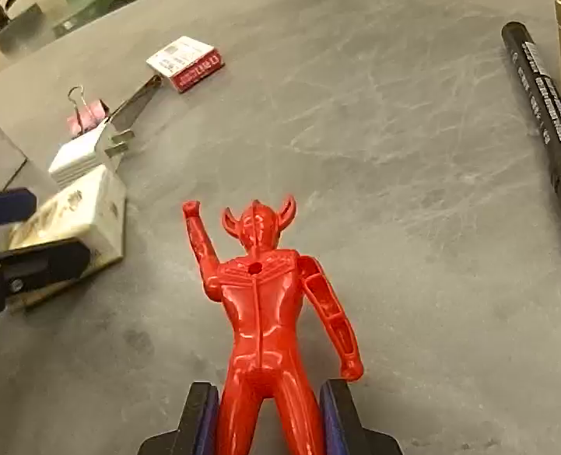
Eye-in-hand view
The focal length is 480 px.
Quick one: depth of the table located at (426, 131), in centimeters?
About 18.8 cm

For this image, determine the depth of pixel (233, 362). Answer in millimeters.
About 119 mm

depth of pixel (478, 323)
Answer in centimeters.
About 12.6 cm

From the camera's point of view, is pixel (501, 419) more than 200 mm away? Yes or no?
No

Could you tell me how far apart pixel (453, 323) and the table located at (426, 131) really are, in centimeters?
About 8.9 cm

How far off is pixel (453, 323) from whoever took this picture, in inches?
About 5.1 in

